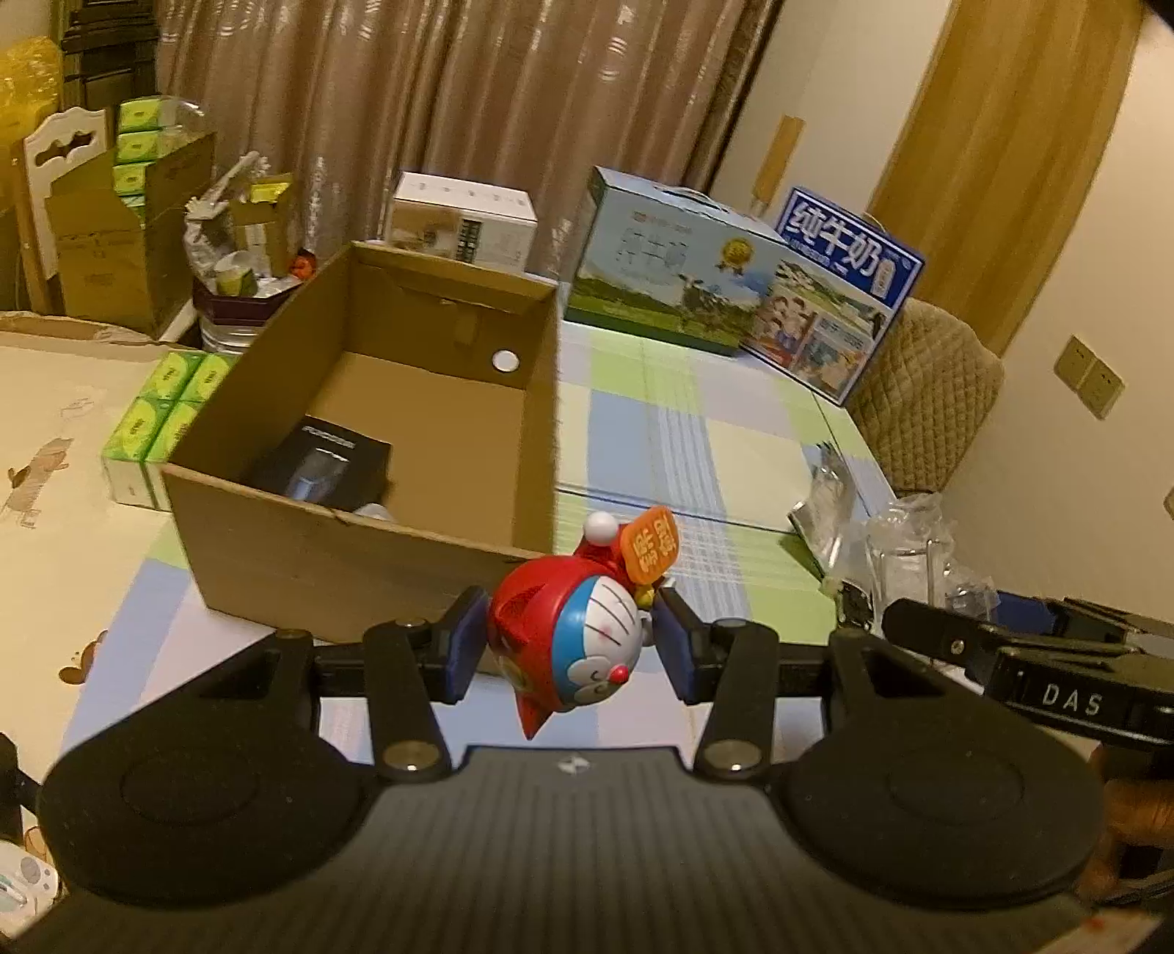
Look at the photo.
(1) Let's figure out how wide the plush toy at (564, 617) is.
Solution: 3.7 centimeters
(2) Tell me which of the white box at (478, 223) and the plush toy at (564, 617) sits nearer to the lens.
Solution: The plush toy
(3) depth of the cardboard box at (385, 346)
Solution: 53.9 centimeters
